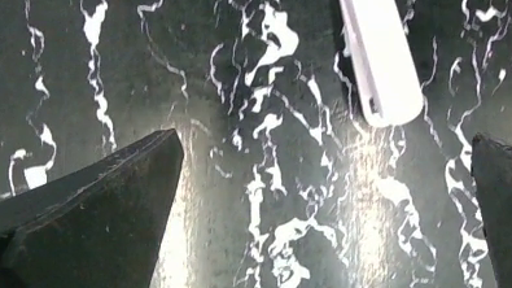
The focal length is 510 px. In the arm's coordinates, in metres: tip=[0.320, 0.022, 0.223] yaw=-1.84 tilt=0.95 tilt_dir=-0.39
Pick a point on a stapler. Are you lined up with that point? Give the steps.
Stapler: at (381, 47)
Going straight down, the gripper lands at: (276, 127)
Offset right in the image: about 0.063 m
Offset up in the image: about 0.053 m
Image right, in the arm's axes = (cos(yaw), sin(yaw)) = (cos(-1.84), sin(-1.84)) = (-0.266, -0.964)
Image up, in the arm's axes = (-sin(yaw), cos(yaw)) = (0.964, -0.266)
Move = offset right * image right + offset up * image up = 0.063 * (-0.266, -0.964) + 0.053 * (0.964, -0.266) = (0.034, -0.075) m
New position = tip + move = (0.320, 0.022) + (0.034, -0.075) = (0.354, -0.053) m
Length of the move = sqrt(0.034^2 + (-0.075)^2) = 0.082 m
Lined up (within 0.02 m)? 0.082 >= 0.02, so no
